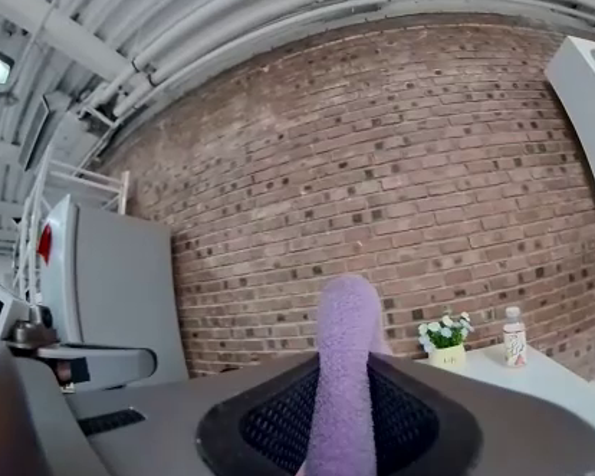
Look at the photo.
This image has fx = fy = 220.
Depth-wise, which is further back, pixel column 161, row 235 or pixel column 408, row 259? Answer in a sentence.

Checking pixel column 161, row 235 against pixel column 408, row 259, the farther from the camera turns out to be pixel column 161, row 235.

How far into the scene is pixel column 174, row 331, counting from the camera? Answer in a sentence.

The distance between the camera and pixel column 174, row 331 comes out to 1017 millimetres.

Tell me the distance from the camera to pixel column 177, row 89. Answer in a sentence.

Looking through the camera, pixel column 177, row 89 is about 1394 millimetres away.

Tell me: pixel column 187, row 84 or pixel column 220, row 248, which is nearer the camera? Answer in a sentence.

Between pixel column 187, row 84 and pixel column 220, row 248, the one more in the foreground is pixel column 220, row 248.

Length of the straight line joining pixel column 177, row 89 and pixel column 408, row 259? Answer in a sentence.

Pixel column 177, row 89 and pixel column 408, row 259 sit about 1880 millimetres from each other.

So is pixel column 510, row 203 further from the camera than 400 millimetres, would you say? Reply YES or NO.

YES

